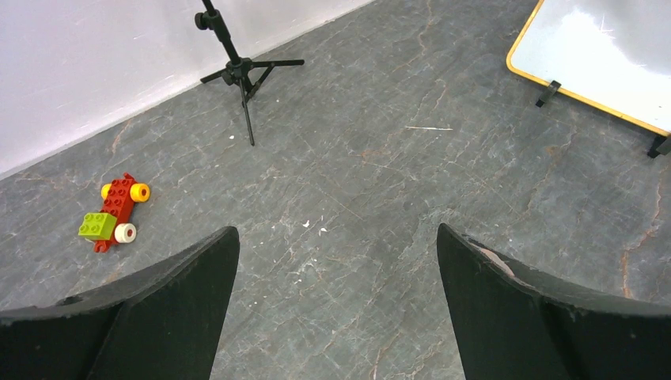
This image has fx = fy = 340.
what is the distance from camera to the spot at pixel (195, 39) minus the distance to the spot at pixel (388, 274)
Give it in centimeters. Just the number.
16.2
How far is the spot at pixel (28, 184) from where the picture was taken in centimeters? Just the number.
55.5
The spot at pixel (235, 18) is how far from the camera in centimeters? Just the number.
58.8
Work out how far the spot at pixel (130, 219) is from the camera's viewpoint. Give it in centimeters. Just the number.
50.0
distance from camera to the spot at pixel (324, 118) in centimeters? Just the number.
54.5
